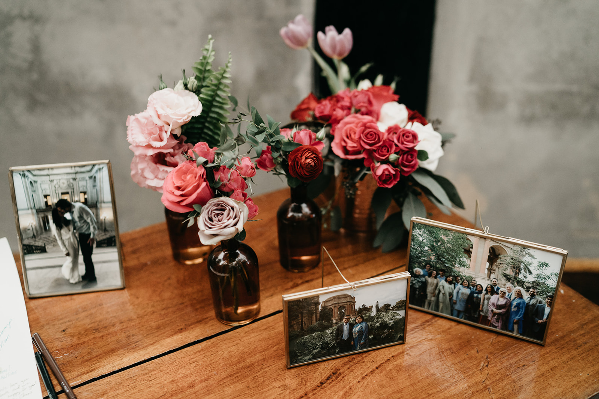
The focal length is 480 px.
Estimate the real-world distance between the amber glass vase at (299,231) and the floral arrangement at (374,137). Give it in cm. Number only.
14.9
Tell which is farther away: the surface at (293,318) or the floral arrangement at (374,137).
floral arrangement at (374,137)
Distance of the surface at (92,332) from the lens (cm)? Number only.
53.9
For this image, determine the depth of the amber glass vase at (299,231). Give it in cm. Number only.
60.2
